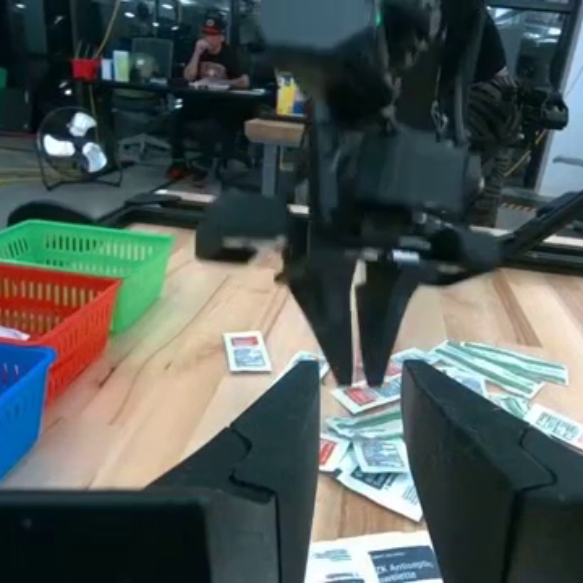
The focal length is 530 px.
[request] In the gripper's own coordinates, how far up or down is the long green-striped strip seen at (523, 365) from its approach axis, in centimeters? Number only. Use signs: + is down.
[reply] 15.0
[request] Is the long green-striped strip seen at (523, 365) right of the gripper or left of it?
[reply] right
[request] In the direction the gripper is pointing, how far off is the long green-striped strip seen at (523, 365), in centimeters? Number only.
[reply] 30.0
